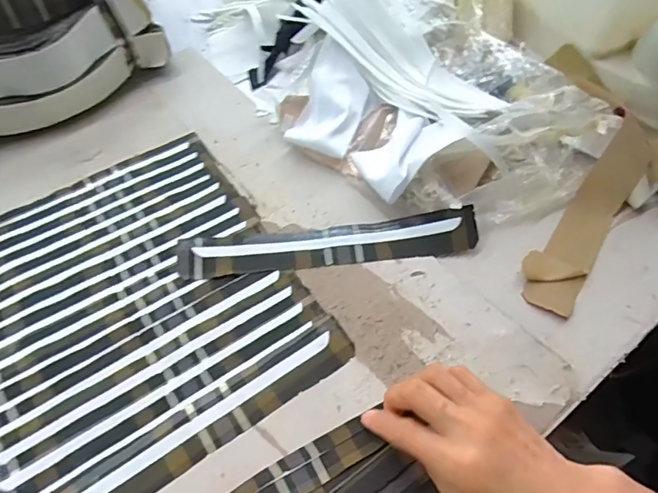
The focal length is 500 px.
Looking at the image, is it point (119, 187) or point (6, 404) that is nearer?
point (6, 404)

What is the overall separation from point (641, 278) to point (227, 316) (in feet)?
1.17

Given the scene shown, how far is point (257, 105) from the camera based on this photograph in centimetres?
54.6

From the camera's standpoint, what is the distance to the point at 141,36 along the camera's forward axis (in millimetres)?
534

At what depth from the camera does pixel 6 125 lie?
49.5cm

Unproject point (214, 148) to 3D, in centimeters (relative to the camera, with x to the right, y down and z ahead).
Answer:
(-11.8, -10.0, 51.1)

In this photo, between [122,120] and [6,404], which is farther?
[122,120]

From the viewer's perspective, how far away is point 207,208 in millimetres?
464

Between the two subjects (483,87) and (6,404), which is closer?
(6,404)

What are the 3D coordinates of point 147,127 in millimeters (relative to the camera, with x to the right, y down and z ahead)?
(-190, -125, 523)

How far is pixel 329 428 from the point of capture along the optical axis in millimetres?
354

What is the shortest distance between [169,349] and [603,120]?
0.44m

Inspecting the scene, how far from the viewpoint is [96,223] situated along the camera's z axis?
454mm

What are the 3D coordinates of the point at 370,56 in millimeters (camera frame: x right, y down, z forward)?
(44, -205, 536)

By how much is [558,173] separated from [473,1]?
0.766 ft

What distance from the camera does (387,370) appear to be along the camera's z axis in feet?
1.25

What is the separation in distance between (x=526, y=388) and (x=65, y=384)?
1.123 feet

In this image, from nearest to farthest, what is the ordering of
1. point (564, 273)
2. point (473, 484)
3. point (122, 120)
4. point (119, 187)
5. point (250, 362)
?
1. point (473, 484)
2. point (250, 362)
3. point (564, 273)
4. point (119, 187)
5. point (122, 120)

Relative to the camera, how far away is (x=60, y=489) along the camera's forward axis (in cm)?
33.0

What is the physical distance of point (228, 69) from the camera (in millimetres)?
578

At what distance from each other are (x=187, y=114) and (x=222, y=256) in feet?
0.63

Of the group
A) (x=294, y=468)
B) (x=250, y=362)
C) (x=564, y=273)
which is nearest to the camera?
(x=294, y=468)

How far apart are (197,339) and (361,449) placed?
0.488 feet
